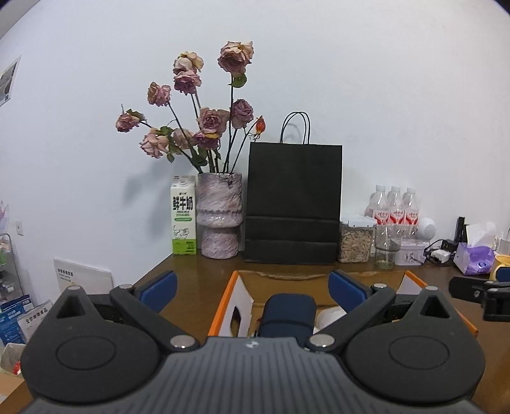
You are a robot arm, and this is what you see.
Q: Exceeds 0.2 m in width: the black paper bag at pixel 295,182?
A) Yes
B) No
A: A
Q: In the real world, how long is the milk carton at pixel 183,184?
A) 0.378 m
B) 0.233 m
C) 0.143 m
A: B
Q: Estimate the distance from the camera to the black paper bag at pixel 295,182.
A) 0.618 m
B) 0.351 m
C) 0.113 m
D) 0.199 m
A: A
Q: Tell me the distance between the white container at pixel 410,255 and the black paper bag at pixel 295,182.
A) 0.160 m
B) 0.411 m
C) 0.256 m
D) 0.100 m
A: B
